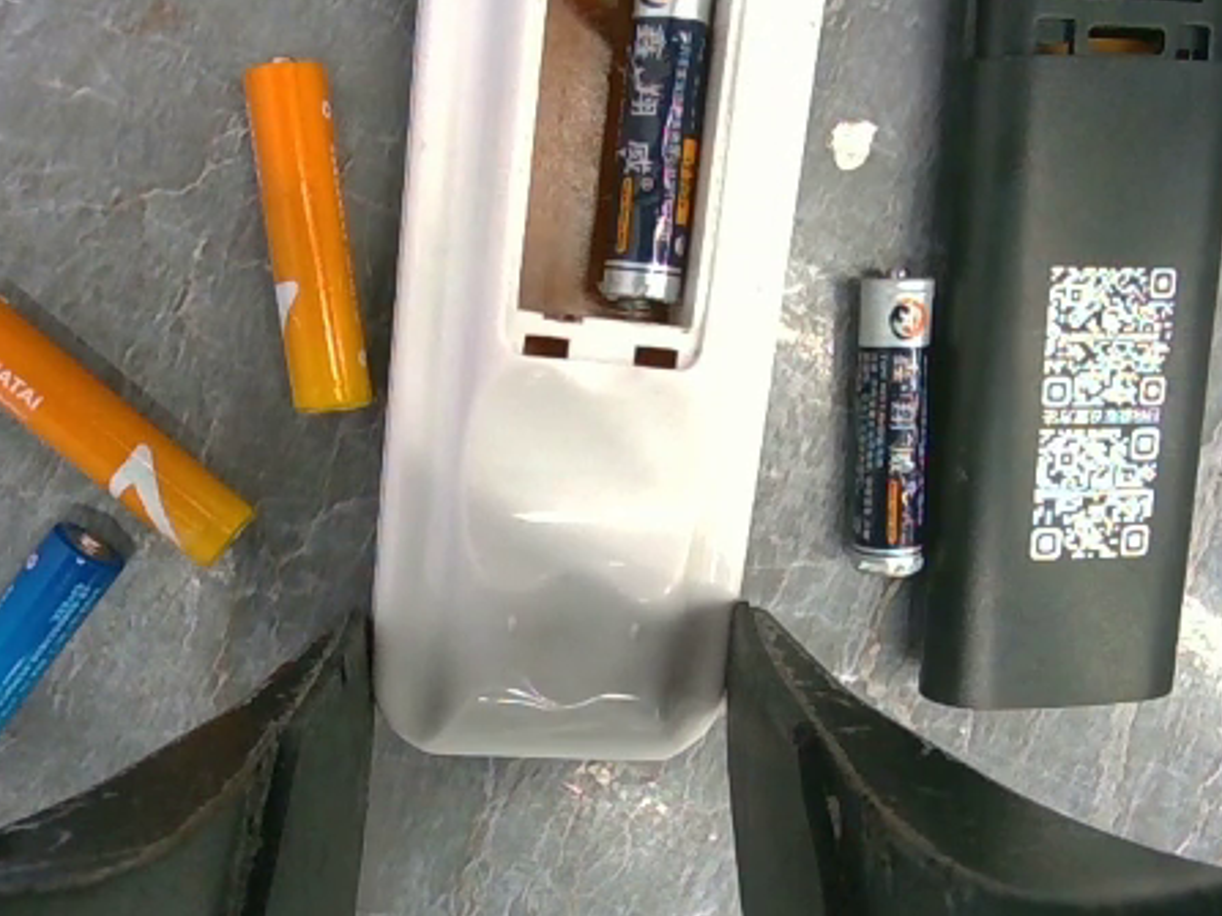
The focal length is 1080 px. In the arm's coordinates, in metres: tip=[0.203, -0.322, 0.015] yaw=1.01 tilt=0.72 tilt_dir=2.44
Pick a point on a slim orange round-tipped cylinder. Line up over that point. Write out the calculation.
Slim orange round-tipped cylinder: at (288, 88)
Going straight down, the gripper lands at: (552, 643)
Error right in the image ≈ -0.033 m
Error up in the image ≈ 0.073 m
Image right, in the arm's axes = (cos(yaw), sin(yaw)) = (cos(1.01), sin(1.01)) = (0.532, 0.847)
Image up, in the arm's axes = (-sin(yaw), cos(yaw)) = (-0.847, 0.532)
Move = error right × image right + error up × image up = -0.033 × (0.532, 0.847) + 0.073 × (-0.847, 0.532) = (-0.079, 0.011) m
Target = tip + move = (0.203, -0.322) + (-0.079, 0.011) = (0.124, -0.311) m
Distance to move = √((-0.079)² + 0.011²) = 0.080 m
Already lined up (within 0.02 m)? 0.080 ≥ 0.02, so no
